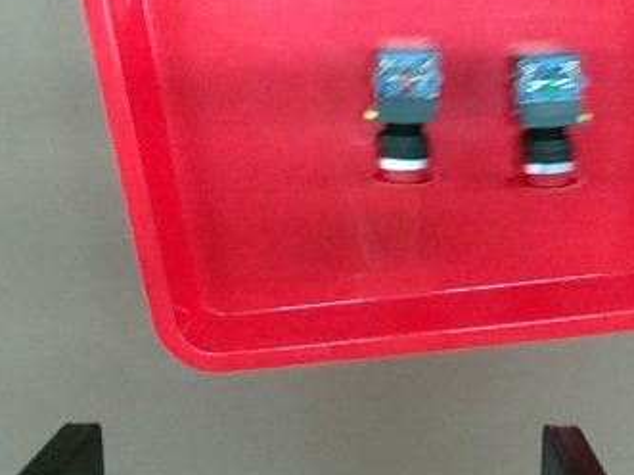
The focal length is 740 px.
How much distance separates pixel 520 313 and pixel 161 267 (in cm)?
21.3

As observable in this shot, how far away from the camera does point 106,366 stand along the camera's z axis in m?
0.499

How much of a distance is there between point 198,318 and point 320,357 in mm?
80

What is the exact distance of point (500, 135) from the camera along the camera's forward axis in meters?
0.424

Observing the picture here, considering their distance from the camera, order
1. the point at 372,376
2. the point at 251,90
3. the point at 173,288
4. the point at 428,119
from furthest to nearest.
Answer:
1. the point at 372,376
2. the point at 173,288
3. the point at 251,90
4. the point at 428,119

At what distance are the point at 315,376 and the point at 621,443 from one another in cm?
20.9

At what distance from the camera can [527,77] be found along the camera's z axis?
0.387 metres

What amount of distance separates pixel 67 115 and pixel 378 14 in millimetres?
190

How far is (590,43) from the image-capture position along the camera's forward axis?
40.1 cm

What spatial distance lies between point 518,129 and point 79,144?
258 mm

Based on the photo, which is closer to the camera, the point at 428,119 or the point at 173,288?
the point at 428,119

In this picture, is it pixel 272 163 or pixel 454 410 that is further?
pixel 454 410

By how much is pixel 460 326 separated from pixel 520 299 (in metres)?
0.041

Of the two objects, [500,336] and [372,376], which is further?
[372,376]

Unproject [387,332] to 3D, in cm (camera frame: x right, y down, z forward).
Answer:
(4.3, 5.5, 44.7)

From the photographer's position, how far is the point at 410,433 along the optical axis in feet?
1.646

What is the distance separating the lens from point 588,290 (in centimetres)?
44.5

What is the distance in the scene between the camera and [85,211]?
1.513 feet

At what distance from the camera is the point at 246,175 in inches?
17.48

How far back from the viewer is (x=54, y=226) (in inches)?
18.35

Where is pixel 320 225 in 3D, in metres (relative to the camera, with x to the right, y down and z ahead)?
(0.003, -0.008, 0.452)

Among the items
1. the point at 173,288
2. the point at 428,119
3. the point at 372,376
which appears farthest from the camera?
the point at 372,376

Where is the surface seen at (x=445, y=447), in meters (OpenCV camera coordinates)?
(0.086, 0.138, 0.504)
